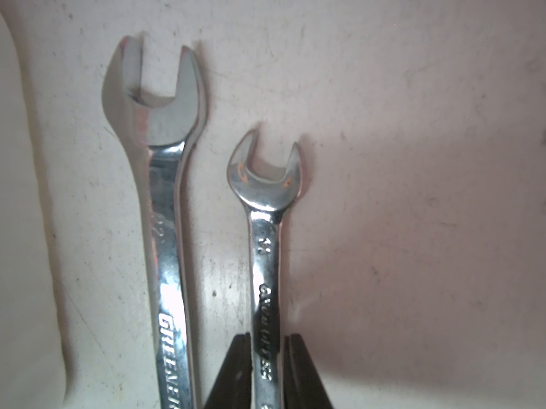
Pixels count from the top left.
**Question:** How far the fingers are from the wrench at <266, 197>? No need to be exact.
**Answer:** about 0.06 metres

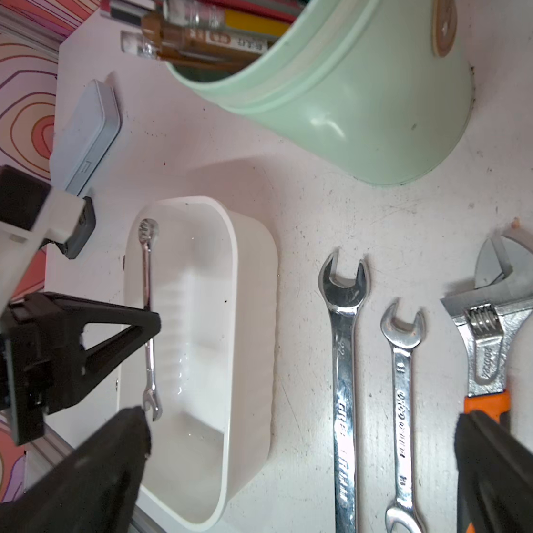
**Question:** How far the fingers are from the wrench at <404, 339>? No need to be exact.
**Answer:** about 0.15 metres

